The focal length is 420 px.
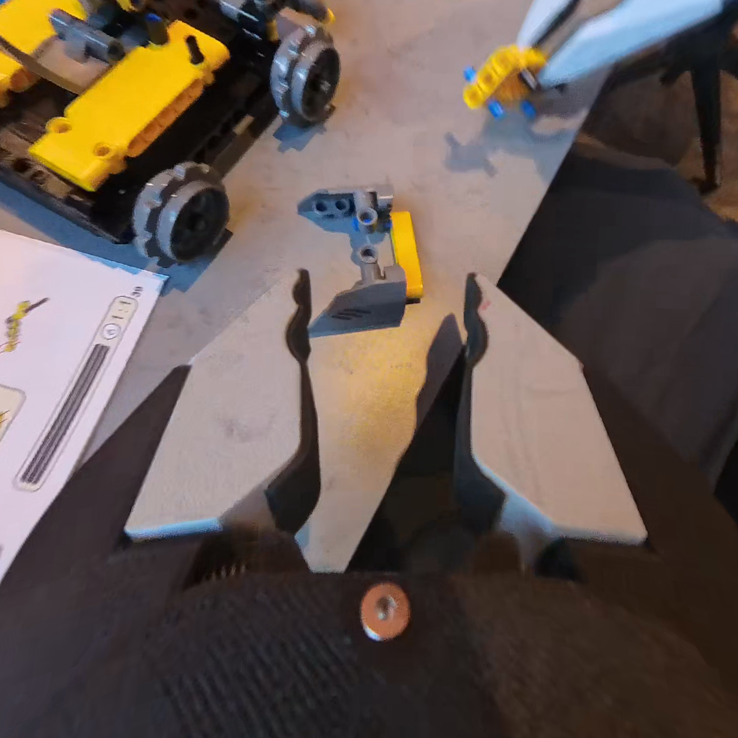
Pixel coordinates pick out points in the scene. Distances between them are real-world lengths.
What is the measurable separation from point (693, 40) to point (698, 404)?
1035mm

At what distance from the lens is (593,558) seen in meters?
0.061

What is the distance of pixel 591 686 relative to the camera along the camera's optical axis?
0.157ft

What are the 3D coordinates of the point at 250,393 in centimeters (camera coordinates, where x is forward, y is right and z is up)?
(8.7, -2.3, -0.4)

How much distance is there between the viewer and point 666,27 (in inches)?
5.20

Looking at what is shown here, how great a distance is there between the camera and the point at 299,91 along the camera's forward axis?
157mm

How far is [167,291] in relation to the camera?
6.54 inches

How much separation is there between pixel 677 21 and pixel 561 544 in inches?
7.13

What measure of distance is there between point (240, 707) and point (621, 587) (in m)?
0.047

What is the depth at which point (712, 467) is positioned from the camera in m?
0.243

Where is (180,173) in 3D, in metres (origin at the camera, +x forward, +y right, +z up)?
(0.136, -0.062, 0.066)

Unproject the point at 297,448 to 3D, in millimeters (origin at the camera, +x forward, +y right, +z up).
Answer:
(77, -12, -13)

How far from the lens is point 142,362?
161mm

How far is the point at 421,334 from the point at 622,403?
9.3cm

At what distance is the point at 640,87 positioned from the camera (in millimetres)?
1014

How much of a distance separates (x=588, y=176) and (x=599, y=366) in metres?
0.156

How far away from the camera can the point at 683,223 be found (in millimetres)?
289

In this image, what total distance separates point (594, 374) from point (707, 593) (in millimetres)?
42
